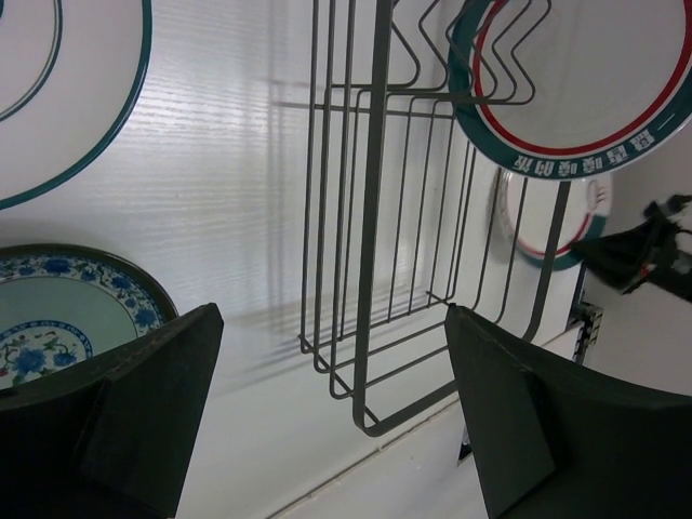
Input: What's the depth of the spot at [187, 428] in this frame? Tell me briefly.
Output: It's 12.0 cm away.
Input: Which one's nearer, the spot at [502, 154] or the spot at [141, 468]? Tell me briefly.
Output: The spot at [141, 468] is in front.
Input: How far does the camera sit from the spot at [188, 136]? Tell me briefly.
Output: It's 25.7 cm away.
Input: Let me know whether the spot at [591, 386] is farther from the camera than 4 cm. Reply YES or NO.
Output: YES
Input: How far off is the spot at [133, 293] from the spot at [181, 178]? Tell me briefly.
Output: I get 7.6 cm.
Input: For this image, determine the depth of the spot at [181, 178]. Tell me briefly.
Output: The camera is 26.1 cm from the spot at [181, 178].
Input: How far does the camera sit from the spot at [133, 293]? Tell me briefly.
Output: Depth: 25.7 cm.
